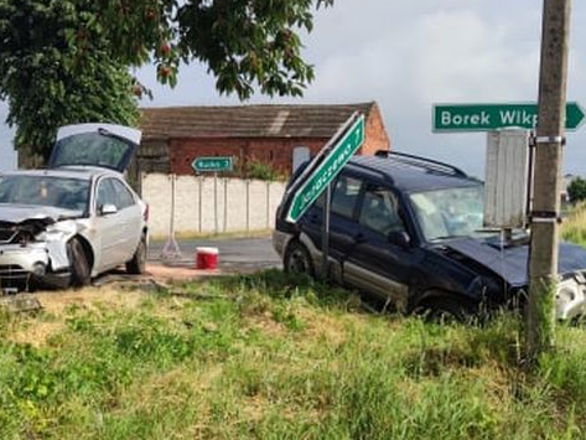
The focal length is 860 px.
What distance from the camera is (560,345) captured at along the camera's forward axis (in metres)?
5.95

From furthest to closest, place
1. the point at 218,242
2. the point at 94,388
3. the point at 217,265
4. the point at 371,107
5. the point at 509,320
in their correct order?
the point at 371,107 → the point at 218,242 → the point at 217,265 → the point at 509,320 → the point at 94,388

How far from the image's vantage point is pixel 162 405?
193 inches

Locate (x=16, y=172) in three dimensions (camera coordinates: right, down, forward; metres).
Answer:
(-3.50, -0.60, 10.69)

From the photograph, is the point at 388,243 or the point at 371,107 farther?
the point at 371,107

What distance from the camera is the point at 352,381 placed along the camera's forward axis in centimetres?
520

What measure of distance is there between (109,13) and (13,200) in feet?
10.9

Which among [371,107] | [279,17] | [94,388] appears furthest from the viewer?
[371,107]

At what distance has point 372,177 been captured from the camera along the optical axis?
9705mm

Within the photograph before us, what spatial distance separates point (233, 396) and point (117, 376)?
0.83 m

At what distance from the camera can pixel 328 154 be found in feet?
30.8

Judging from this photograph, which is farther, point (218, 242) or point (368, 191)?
point (218, 242)

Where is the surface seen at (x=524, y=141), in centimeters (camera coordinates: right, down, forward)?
(160, -54, 609)

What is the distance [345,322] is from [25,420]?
12.8 ft

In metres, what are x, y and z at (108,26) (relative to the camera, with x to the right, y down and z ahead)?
(-1.72, -1.80, 7.90)

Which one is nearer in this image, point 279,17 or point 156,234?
point 279,17

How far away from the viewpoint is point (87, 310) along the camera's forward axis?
25.2 feet

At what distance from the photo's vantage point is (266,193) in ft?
119

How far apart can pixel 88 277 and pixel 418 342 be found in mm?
4570

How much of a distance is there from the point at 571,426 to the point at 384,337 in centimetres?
226

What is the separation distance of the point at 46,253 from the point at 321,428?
503 centimetres

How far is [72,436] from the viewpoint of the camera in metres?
4.42

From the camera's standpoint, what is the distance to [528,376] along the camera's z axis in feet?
18.7
